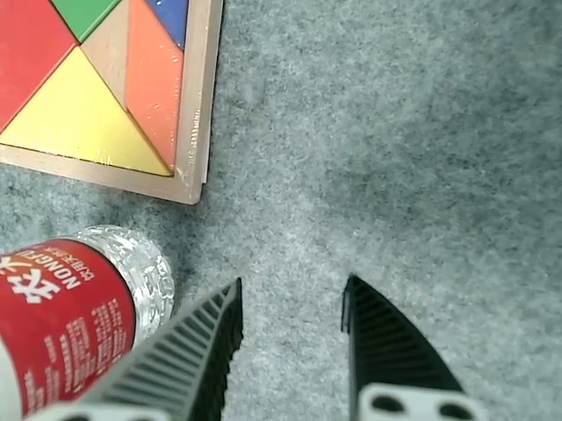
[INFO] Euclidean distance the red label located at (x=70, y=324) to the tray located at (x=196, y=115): 0.086 meters
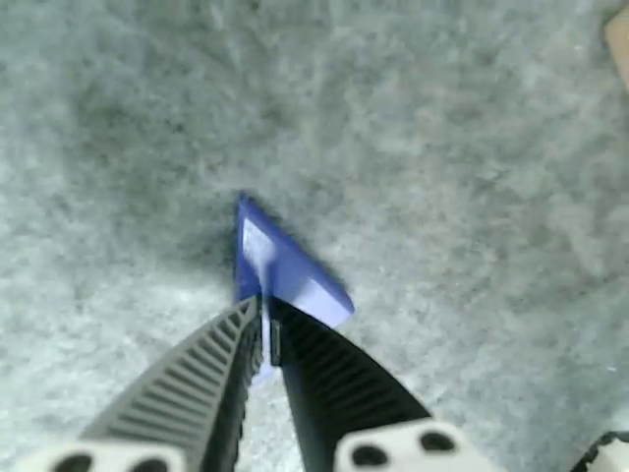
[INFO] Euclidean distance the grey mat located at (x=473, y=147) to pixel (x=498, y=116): 0.009 meters
